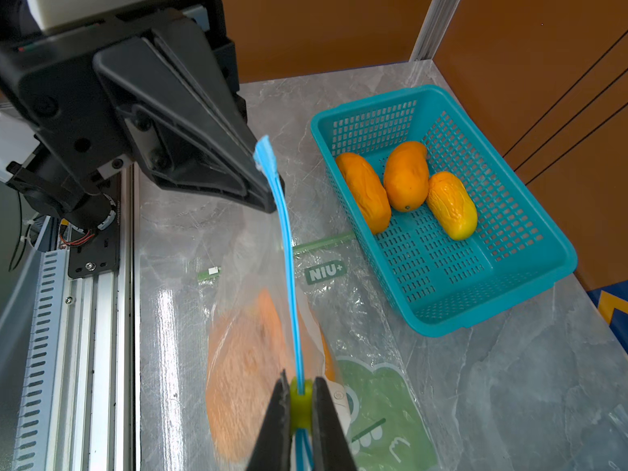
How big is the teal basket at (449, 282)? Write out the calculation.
Real span ≈ 35.6 cm
Edge pixels: (389, 93), (500, 312)
Span in the image = √((500 - 389)² + (312 - 93)²) = 246 px
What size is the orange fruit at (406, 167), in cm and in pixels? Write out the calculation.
Real span ≈ 12.6 cm
Edge pixels: (406, 141), (406, 211)
Span in the image = 211 - 141 = 70 px
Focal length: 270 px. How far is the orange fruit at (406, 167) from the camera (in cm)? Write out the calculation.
Distance = focal length × real span / span in the image = 270 × 12.6 / 70 = 48.6 cm
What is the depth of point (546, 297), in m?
0.447
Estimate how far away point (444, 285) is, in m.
0.441
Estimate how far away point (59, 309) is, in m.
0.400
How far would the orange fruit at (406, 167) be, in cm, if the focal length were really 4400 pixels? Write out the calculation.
Distance = focal length × real span / span in the image = 4400 × 12.6 / 70 = 792.0 cm
